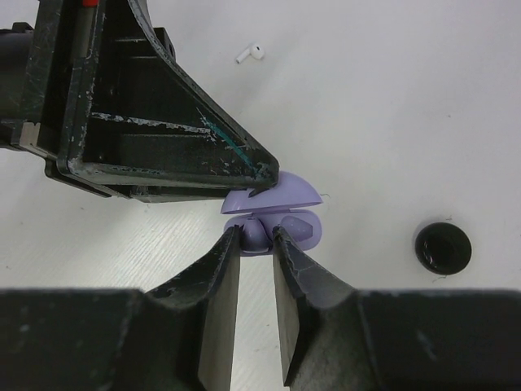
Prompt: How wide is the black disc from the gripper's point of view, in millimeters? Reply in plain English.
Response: Around 48 mm across.

